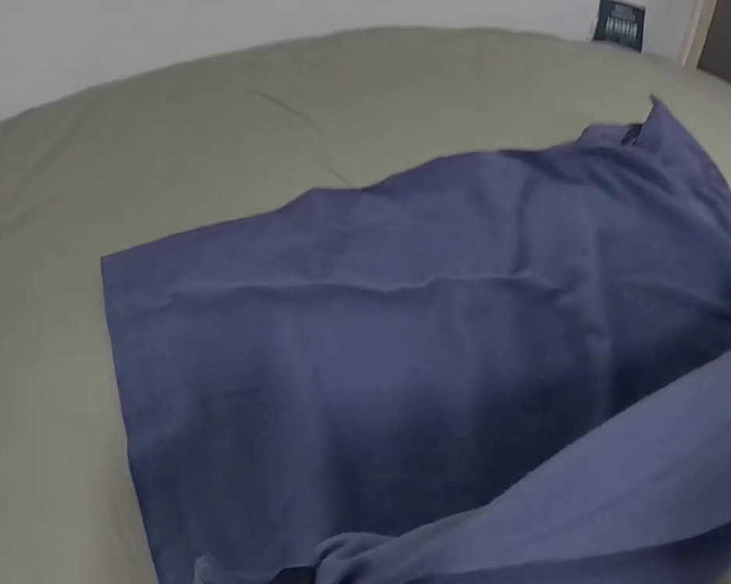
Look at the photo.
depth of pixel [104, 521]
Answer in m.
0.168 meters from the camera.
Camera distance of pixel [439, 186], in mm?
Looks like 336 millimeters.
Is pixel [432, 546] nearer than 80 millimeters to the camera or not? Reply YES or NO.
NO
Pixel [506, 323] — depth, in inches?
Looks like 10.1 inches.
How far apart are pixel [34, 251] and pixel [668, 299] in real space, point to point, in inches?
approx 19.6 inches
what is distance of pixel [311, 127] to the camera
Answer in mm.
I'd estimate 432 millimeters.
